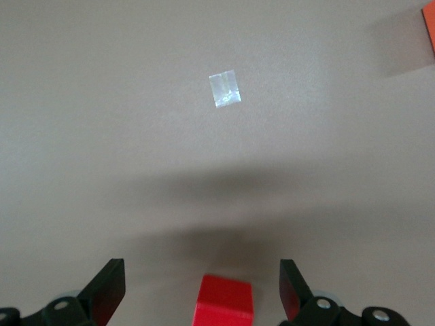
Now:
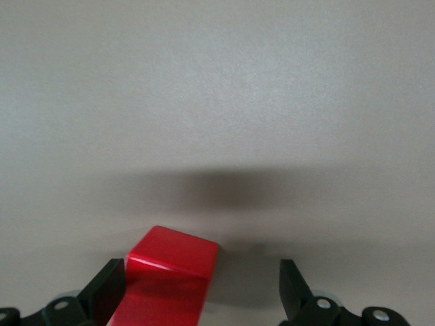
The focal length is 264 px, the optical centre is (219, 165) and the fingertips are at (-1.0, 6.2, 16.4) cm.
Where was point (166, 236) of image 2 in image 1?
[215, 284]
